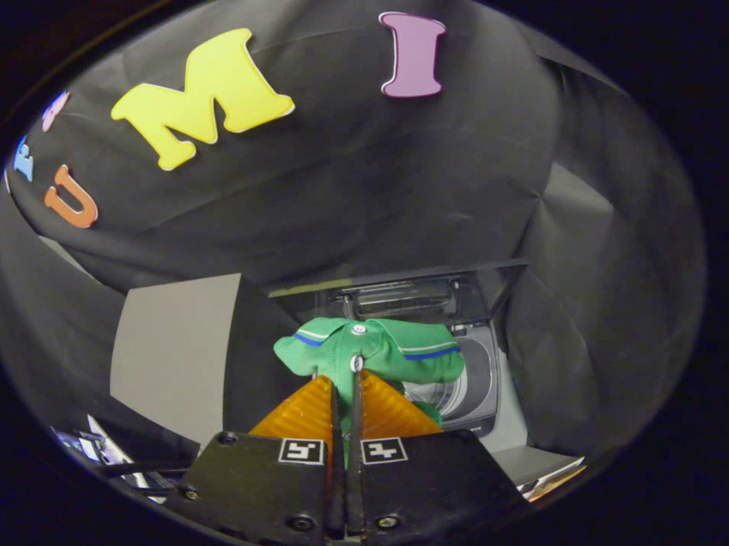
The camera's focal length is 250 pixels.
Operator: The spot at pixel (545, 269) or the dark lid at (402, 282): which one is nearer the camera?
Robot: the dark lid at (402, 282)
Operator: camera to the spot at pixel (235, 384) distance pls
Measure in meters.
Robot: 0.263 m
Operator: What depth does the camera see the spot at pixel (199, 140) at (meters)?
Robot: 0.350 m
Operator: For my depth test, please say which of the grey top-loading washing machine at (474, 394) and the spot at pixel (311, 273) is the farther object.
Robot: the spot at pixel (311, 273)
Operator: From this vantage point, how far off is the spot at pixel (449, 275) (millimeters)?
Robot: 308 mm
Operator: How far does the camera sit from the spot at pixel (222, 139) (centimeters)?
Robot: 37.4 cm
